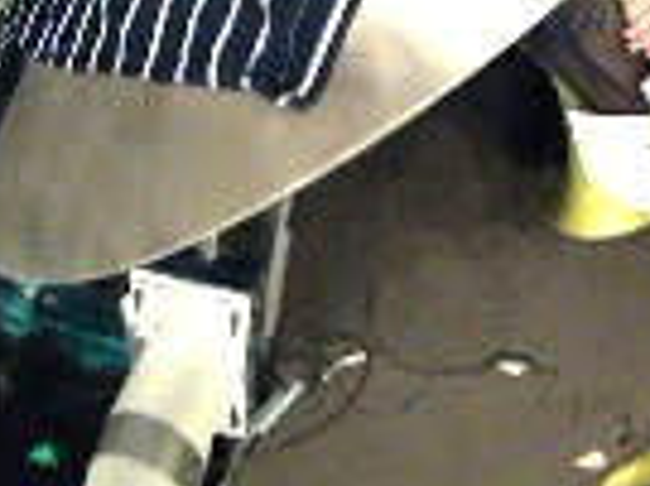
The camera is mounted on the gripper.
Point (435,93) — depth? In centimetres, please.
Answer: 24 centimetres from the camera.
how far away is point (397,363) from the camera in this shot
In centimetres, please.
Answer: The camera is 125 centimetres from point (397,363).
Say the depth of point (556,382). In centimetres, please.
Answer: Maybe 121 centimetres.
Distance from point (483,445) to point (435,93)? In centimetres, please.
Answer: 163 centimetres
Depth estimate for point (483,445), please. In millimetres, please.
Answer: That's 1389 millimetres.
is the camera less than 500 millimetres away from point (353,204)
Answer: no
